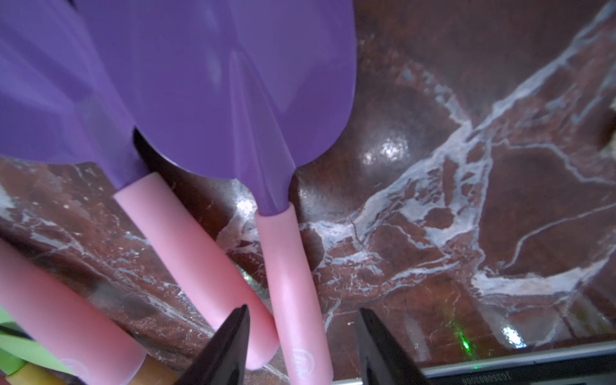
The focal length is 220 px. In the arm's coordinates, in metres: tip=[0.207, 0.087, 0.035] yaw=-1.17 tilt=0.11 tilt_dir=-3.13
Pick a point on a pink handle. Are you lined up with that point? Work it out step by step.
Pink handle: pixel (289, 267)
Spot straight below the gripper: (302, 304)
Error right in the picture ≈ -0.007 m
Error up in the picture ≈ 0.018 m
Picture right, in the arm's axes = (cos(yaw), sin(yaw)) = (cos(-1.17), sin(-1.17)) = (0.390, -0.921)
Picture up, in the arm's axes = (-sin(yaw), cos(yaw)) = (0.921, 0.390)
Move = error right × picture right + error up × picture up = -0.007 × (0.390, -0.921) + 0.018 × (0.921, 0.390) = (0.014, 0.013) m
New position = tip + move = (0.207, 0.087) + (0.014, 0.013) = (0.221, 0.100) m
Length of the move = √(0.014² + 0.013²) = 0.019 m
Lined up (within 0.02 m)? 0.019 < 0.02, so yes
